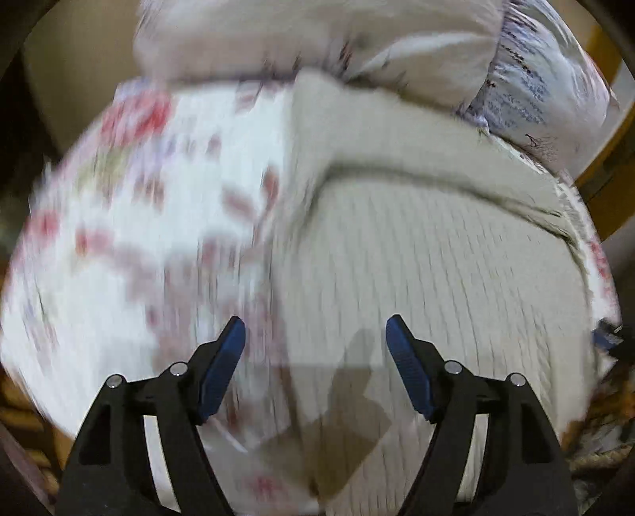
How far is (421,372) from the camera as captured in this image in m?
0.074

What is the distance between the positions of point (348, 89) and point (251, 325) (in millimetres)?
284

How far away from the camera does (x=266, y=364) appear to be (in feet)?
0.381

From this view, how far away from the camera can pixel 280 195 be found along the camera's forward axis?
0.159m

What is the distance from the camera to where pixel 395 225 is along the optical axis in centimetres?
17.1

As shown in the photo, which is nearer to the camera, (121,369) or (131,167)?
(121,369)

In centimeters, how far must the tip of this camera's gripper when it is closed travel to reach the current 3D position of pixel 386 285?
4.9

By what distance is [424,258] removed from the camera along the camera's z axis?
0.162 m

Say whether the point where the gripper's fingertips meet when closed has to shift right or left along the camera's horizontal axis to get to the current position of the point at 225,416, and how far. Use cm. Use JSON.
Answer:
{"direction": "left", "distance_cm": 4.7}

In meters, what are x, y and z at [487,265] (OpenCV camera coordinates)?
(0.138, 0.003, 0.165)

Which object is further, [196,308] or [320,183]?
[320,183]

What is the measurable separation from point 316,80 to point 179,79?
0.596 ft

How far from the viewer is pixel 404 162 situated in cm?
20.0

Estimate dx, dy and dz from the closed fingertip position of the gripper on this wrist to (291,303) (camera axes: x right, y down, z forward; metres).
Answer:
(-0.014, -0.012, 0.001)

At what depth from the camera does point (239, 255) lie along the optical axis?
0.140 meters

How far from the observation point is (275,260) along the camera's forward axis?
14.1 cm

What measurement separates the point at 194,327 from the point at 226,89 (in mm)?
267

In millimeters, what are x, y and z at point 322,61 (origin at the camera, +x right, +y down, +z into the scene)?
(6, -241, 222)

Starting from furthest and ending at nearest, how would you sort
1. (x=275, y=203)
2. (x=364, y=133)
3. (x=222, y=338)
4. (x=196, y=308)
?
(x=364, y=133)
(x=275, y=203)
(x=196, y=308)
(x=222, y=338)

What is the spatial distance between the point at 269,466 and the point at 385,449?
0.063 m

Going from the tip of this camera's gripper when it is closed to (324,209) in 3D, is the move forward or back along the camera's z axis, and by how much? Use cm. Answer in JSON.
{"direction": "forward", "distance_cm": 2.9}

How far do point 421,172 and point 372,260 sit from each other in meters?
0.114

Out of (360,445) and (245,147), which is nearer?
(360,445)

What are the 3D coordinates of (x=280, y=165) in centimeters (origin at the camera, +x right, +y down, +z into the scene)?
(-2.8, -7.1, 17.1)

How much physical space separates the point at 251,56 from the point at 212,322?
0.286m

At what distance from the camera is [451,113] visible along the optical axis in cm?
27.6

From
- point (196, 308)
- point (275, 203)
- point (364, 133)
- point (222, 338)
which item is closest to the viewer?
point (222, 338)
